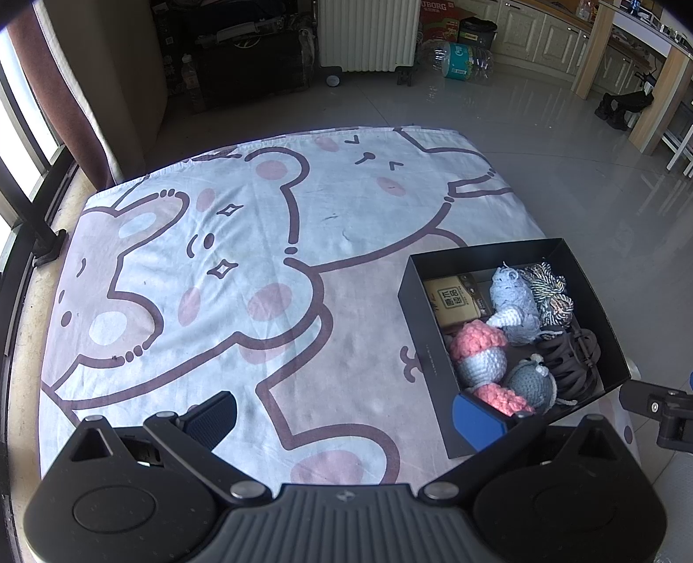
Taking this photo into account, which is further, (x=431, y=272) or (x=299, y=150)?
(x=299, y=150)

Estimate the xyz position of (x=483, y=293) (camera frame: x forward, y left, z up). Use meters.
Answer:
(0.335, -0.149, -0.010)

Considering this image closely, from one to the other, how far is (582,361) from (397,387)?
0.189m

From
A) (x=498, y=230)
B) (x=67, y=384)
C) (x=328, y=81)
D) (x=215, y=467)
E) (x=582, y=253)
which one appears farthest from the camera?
(x=328, y=81)

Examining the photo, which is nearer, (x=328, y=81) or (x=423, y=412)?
(x=423, y=412)

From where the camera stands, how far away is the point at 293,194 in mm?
433

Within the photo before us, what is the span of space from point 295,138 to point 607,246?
0.791 metres

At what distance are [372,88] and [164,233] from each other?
0.960 meters

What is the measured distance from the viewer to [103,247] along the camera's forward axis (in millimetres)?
391

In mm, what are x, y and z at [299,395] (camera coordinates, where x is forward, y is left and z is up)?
(281, 43, -102)

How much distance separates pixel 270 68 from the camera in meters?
0.891

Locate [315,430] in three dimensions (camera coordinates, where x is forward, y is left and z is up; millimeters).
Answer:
(263, 27, -129)

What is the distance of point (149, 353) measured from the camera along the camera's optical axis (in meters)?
0.300

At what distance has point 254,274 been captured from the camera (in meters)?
0.354

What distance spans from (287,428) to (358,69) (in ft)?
3.871

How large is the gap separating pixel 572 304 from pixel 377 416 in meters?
0.227

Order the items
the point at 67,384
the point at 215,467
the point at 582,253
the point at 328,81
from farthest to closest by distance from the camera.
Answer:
the point at 328,81 > the point at 582,253 > the point at 67,384 > the point at 215,467

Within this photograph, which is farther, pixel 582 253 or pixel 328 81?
pixel 328 81

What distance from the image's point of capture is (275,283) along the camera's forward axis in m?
0.348

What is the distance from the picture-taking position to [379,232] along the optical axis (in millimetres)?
392

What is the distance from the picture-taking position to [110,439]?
2.50 inches

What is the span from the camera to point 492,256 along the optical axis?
31.6 cm

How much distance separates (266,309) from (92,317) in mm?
244
